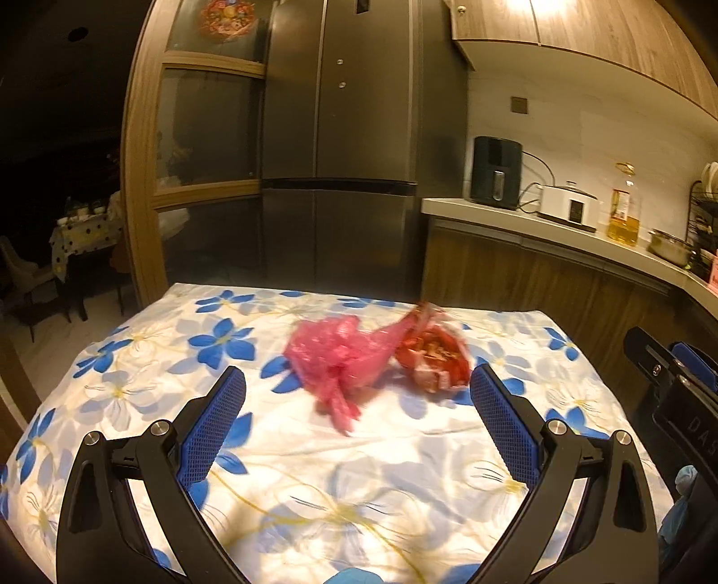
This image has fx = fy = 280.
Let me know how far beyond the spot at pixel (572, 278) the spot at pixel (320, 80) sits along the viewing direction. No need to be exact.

Around 12 cm, I think.

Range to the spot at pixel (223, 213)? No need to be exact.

111 cm.

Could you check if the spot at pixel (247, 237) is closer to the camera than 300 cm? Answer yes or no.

yes

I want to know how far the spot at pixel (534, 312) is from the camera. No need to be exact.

Approximately 47 cm.

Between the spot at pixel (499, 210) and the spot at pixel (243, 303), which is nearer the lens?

The spot at pixel (243, 303) is the nearer one.

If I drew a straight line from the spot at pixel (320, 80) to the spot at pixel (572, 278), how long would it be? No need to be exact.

Approximately 107 cm.

